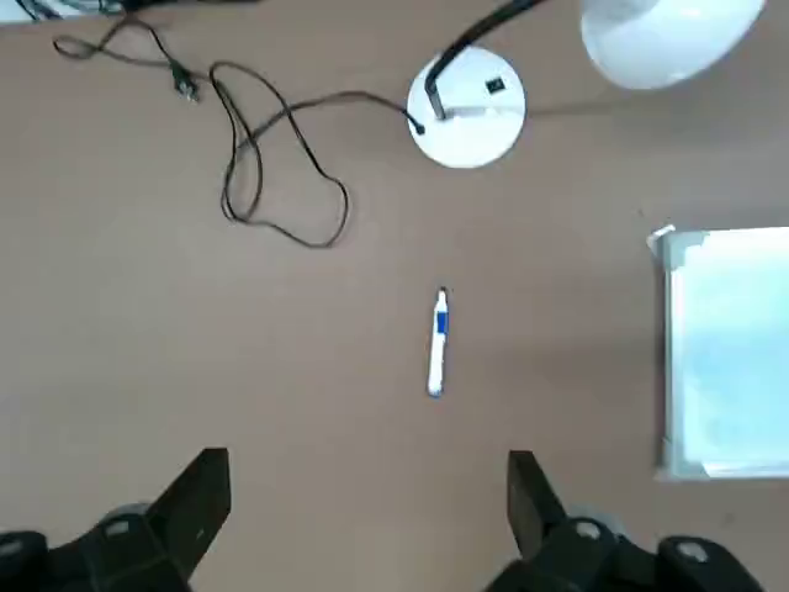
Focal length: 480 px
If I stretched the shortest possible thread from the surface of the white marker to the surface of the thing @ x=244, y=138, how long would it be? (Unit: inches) 5.6
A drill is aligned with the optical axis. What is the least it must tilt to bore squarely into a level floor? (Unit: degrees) 6
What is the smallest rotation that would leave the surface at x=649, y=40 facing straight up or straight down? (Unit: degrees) 53
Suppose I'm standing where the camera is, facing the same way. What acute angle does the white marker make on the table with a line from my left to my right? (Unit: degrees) 86
